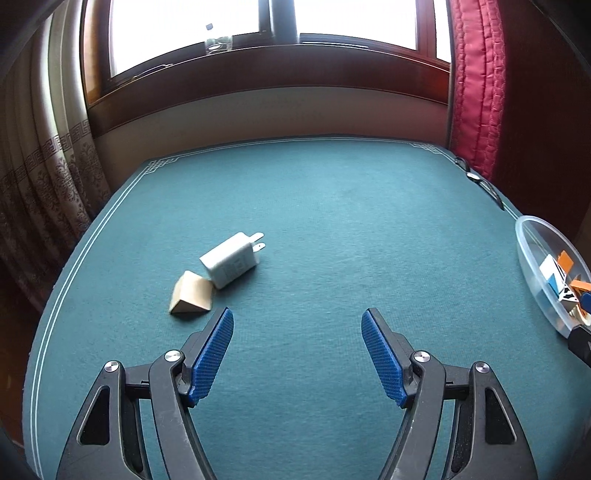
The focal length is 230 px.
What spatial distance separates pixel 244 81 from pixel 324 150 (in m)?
0.268

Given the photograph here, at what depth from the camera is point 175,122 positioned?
455 millimetres

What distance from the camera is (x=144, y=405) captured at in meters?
0.108

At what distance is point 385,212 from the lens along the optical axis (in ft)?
0.849

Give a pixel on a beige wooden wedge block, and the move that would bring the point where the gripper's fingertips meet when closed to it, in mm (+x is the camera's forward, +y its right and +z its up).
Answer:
(191, 293), offset (37, -83, 0)

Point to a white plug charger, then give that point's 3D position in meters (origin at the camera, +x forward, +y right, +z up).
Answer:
(232,263), at (0.179, -0.051, -0.011)

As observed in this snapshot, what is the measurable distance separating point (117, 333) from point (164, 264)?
88 mm

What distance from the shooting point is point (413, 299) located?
6.75 inches

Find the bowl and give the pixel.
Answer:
(532, 259)

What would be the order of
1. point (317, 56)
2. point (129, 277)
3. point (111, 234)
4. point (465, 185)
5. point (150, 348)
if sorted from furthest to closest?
1. point (317, 56)
2. point (465, 185)
3. point (111, 234)
4. point (129, 277)
5. point (150, 348)

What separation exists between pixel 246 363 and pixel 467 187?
0.437 meters

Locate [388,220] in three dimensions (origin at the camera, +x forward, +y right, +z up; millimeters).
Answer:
(247, 108, 34)

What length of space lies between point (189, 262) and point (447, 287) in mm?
252

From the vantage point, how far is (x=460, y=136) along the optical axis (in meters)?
0.402

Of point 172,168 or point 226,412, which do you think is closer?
point 226,412

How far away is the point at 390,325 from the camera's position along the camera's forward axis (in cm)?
15.7

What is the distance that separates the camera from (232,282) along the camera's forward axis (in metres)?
0.192

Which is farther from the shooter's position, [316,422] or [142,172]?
[142,172]

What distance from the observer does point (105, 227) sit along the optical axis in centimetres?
26.2

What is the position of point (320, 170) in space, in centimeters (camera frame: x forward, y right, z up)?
(34.2, 3.9, 12.5)
